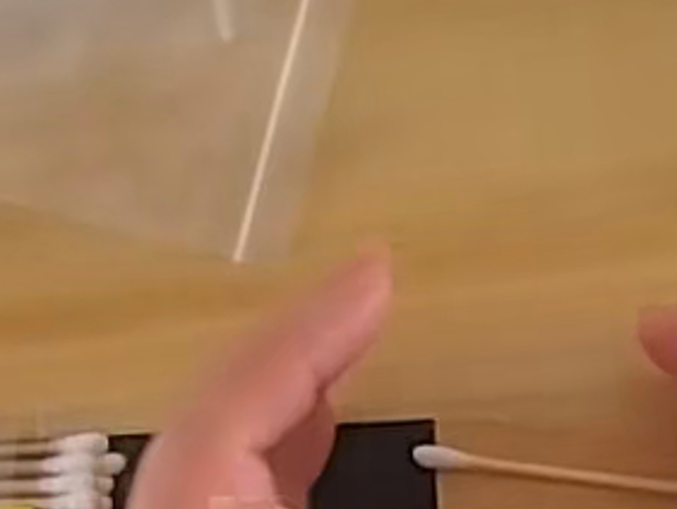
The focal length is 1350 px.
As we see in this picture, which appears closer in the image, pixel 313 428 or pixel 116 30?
pixel 313 428

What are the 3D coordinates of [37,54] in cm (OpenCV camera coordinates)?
(-6.9, -4.6, 30.7)

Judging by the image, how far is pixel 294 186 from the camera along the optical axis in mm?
297

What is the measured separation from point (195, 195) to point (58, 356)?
0.05 meters

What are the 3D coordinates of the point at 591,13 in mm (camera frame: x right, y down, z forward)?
(55, -52, 305)

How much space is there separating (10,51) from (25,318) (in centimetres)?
6.2

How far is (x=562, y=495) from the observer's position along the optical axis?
28.4 cm

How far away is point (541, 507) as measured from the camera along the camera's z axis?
11.18 inches

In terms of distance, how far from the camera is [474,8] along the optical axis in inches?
12.04

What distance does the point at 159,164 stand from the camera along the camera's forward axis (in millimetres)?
300

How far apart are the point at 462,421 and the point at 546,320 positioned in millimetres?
28

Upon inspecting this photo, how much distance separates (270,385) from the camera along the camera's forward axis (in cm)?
22.0

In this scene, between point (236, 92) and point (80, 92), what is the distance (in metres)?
0.04

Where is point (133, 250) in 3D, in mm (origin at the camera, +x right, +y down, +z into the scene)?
(-45, -1, 297)

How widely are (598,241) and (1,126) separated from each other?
134 millimetres

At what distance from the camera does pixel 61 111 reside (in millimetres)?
304

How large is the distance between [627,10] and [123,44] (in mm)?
111

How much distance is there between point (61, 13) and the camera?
12.19 inches

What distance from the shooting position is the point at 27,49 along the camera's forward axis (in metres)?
0.31
